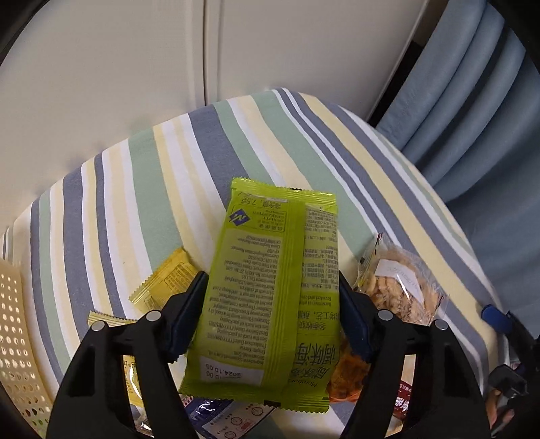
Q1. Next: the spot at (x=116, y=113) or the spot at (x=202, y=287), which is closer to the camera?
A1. The spot at (x=202, y=287).

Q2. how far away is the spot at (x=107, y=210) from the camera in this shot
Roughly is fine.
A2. About 0.15 m.

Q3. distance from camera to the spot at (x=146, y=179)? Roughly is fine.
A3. About 0.17 m.

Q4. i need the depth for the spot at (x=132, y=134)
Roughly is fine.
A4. About 0.18 m.

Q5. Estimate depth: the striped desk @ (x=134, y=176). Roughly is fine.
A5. About 0.17 m.

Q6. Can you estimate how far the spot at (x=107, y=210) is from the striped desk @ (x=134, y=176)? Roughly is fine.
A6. About 0.04 m.

